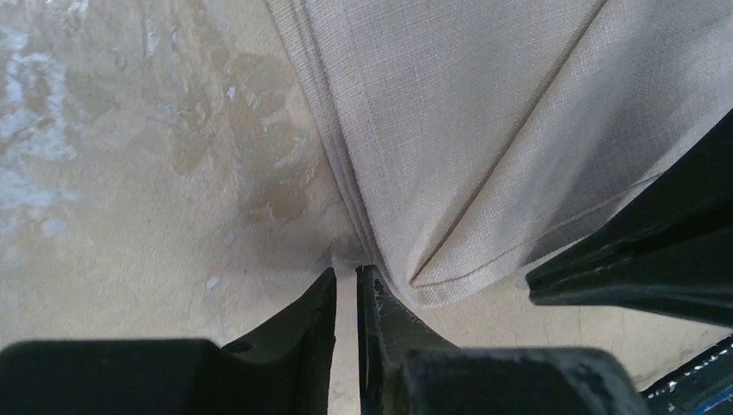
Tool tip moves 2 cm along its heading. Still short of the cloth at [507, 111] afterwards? Yes
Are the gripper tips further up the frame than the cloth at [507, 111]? No
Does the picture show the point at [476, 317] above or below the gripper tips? Below
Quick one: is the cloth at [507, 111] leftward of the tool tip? No
